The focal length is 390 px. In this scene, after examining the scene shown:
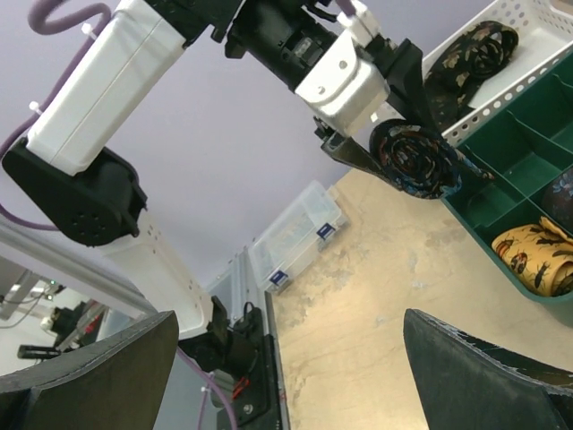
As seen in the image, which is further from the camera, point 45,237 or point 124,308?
point 124,308

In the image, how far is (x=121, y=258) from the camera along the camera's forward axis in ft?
1.536

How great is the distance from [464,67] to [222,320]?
0.551 meters

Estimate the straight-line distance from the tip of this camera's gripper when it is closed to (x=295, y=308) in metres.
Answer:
0.526

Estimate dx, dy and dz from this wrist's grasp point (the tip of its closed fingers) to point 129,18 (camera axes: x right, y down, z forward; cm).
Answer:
(-12.5, -19.3, 16.3)

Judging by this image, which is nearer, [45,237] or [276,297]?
[276,297]

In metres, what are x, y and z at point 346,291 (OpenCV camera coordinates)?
(0.091, 0.117, 0.593)

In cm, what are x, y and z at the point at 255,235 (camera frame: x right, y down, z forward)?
(-7.0, 4.6, 88.2)

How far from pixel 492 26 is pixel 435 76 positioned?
10.4cm

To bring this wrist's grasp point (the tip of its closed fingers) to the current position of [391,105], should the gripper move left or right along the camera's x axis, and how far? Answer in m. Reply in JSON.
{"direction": "right", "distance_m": 0.091}

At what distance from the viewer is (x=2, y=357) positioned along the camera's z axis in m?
2.249

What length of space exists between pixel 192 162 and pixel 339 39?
22.04 inches

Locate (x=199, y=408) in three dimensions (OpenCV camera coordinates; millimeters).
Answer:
(-155, 343, 685)

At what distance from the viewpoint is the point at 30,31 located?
2.018 ft

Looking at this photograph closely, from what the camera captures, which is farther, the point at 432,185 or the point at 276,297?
the point at 276,297

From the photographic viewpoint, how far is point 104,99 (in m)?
0.347

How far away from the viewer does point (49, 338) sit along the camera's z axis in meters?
2.010

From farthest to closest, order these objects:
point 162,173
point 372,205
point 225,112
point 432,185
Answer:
1. point 162,173
2. point 225,112
3. point 372,205
4. point 432,185

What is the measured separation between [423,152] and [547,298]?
0.155m

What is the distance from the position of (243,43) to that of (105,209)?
0.216m

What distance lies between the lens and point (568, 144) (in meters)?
0.456

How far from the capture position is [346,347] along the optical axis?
20.96 inches

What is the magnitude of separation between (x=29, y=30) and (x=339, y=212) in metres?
0.574

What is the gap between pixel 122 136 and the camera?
713mm

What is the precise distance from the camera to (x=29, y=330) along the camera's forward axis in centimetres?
213.6

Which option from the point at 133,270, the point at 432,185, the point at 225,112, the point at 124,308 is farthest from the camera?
the point at 124,308

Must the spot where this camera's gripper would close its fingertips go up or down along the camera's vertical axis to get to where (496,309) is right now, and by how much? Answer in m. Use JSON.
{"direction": "down", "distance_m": 0.064}
